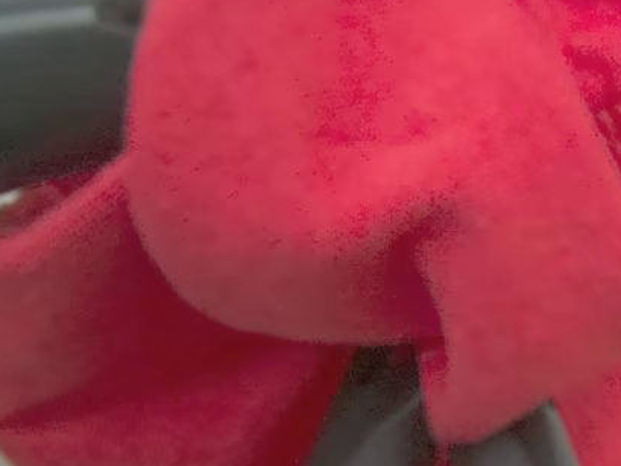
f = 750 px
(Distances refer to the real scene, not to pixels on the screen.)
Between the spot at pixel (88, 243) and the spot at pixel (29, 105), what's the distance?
15 mm
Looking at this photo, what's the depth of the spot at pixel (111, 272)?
82 mm
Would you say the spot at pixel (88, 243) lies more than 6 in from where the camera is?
no
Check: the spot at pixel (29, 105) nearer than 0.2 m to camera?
yes
